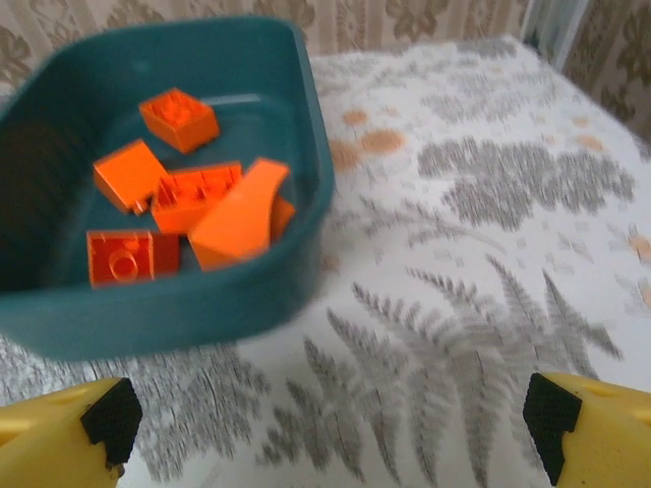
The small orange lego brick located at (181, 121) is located 237mm from the end effector's fingertips.
